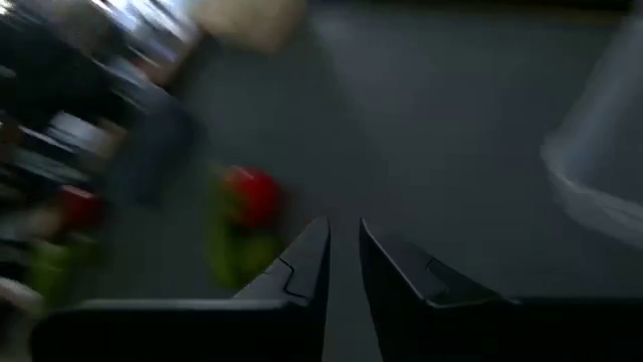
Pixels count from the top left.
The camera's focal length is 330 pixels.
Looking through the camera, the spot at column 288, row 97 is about 16.6 inches away.
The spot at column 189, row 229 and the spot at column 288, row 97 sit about 8.5 inches from each other.
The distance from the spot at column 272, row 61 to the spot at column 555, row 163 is 14.3 inches.
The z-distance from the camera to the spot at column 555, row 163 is 10.3 inches.
